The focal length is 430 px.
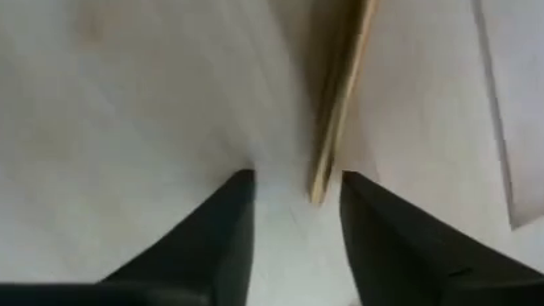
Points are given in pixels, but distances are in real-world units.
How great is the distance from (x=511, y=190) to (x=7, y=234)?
0.454 ft

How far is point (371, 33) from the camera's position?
0.095 meters

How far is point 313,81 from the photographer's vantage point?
99mm

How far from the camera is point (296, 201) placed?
116mm

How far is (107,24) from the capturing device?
8.5 cm

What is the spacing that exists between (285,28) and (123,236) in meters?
0.067

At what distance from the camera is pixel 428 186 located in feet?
0.398

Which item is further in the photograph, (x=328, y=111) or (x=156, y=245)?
(x=328, y=111)

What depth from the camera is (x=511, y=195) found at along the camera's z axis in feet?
0.423

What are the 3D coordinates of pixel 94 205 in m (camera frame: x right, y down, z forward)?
(-0.044, 0.013, 0.106)

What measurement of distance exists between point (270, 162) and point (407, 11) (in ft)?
0.158

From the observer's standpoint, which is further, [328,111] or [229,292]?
[328,111]

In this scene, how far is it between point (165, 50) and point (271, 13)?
2.4 centimetres

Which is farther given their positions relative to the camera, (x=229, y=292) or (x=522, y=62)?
(x=522, y=62)

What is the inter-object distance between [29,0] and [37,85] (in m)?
0.018

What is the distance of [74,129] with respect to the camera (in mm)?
95

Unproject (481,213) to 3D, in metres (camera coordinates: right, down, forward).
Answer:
(0.063, 0.018, 0.131)

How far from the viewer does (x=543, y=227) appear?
138mm

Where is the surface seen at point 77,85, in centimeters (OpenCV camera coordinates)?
(-4.2, -1.5, 9.0)

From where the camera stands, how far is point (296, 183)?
0.113m

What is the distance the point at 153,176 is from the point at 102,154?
13 mm
